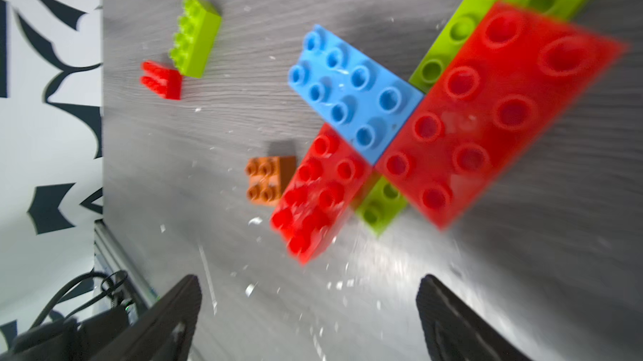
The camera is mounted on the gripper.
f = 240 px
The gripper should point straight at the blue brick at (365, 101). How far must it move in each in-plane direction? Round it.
Right 1 inch, then up 2 inches
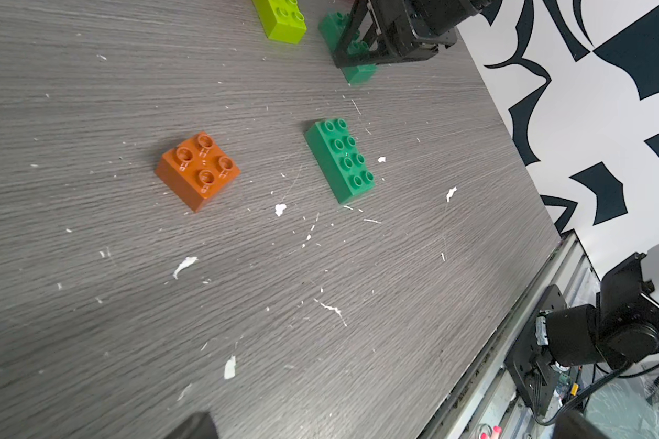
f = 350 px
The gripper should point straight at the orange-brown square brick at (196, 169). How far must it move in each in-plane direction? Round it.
Left 4 inches, then up 1 inch
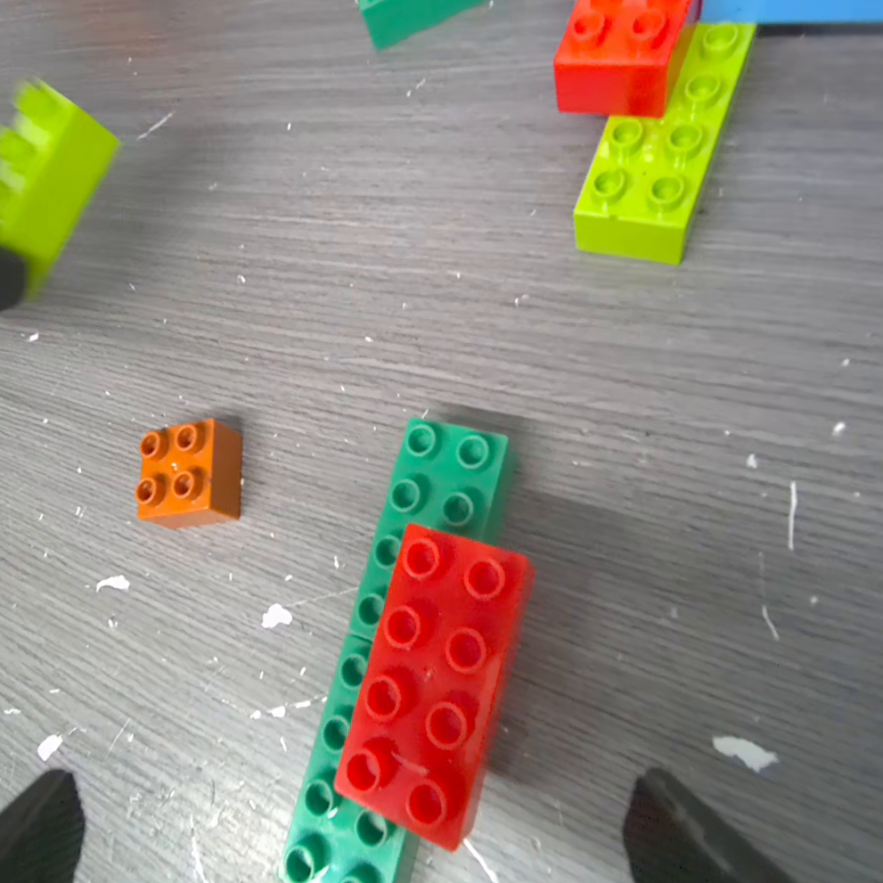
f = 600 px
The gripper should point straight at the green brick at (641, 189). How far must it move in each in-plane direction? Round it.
Right 3 inches, then up 3 inches
